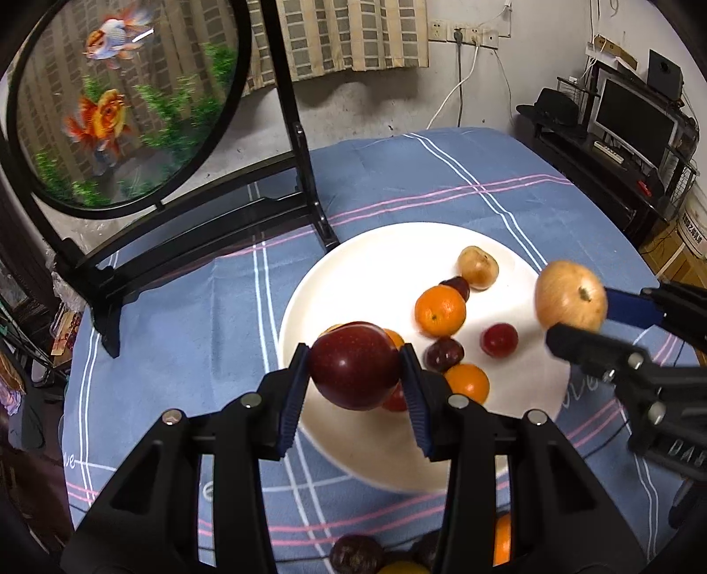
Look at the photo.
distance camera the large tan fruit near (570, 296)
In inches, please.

3.8 inches

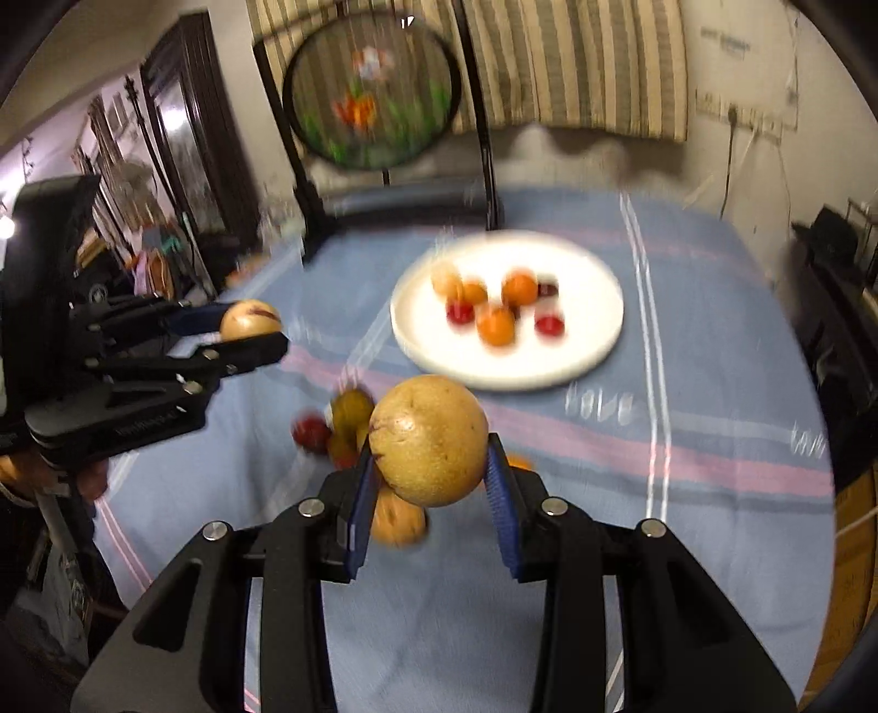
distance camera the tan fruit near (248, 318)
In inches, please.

6.3 inches

